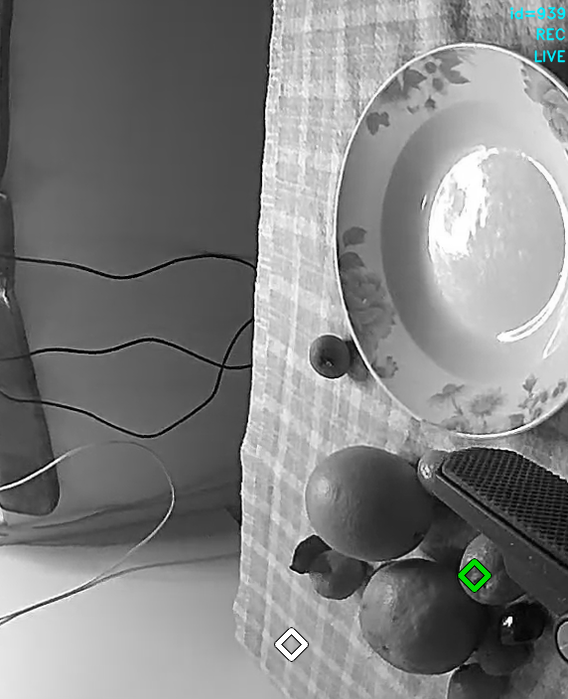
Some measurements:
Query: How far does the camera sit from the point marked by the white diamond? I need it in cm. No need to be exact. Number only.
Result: 52
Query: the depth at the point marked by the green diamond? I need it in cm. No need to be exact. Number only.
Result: 28
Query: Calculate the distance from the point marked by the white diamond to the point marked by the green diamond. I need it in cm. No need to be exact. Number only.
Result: 30
